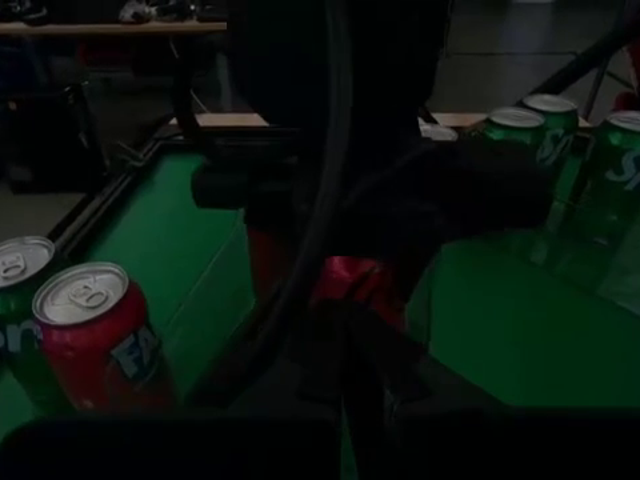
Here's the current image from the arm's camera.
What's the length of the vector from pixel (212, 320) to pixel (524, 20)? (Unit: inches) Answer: roughly 213.3 inches
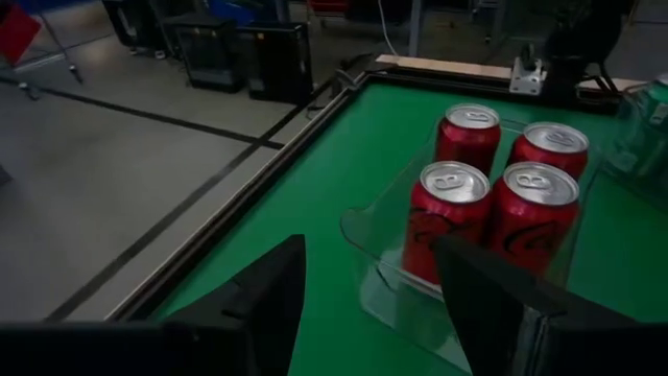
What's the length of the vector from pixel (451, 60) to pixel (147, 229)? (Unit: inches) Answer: roughly 103.6 inches
